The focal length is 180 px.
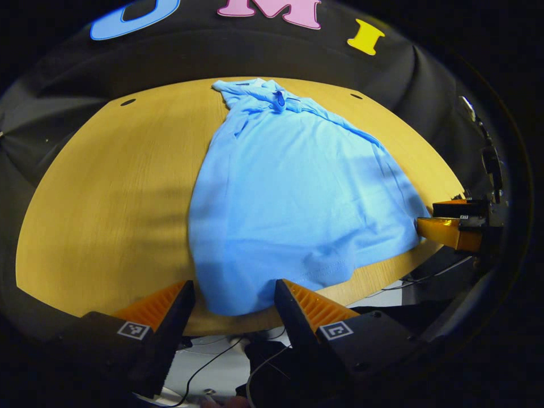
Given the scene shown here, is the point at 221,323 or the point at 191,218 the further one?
the point at 191,218

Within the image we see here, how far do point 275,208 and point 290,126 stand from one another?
0.623ft

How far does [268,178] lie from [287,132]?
0.395 feet

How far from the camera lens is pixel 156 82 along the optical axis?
1.332ft

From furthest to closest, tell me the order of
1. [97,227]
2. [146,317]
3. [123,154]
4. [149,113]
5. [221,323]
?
[149,113]
[123,154]
[97,227]
[221,323]
[146,317]

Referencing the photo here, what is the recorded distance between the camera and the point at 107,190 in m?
0.168

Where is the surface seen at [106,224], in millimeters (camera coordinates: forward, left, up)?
(142, 187, -27)

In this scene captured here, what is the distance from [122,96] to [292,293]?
825 mm

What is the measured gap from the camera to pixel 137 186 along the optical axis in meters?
0.181

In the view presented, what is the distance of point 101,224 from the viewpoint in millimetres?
140

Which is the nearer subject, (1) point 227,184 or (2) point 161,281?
(2) point 161,281

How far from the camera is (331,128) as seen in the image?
0.996 ft

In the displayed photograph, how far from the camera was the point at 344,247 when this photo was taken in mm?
164

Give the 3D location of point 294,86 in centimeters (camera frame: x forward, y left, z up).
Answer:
(48.2, -10.1, 43.8)

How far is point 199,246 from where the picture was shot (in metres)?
0.146

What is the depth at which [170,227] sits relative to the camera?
158 mm

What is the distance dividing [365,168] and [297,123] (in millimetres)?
146

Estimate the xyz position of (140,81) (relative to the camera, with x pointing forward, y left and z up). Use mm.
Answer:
(366, 424, 506)

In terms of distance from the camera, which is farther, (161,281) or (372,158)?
(372,158)

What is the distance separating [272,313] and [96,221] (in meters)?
0.228

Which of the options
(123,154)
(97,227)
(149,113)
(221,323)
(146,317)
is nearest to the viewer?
(146,317)

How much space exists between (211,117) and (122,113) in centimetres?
30.4

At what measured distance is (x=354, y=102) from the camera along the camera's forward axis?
1.578ft
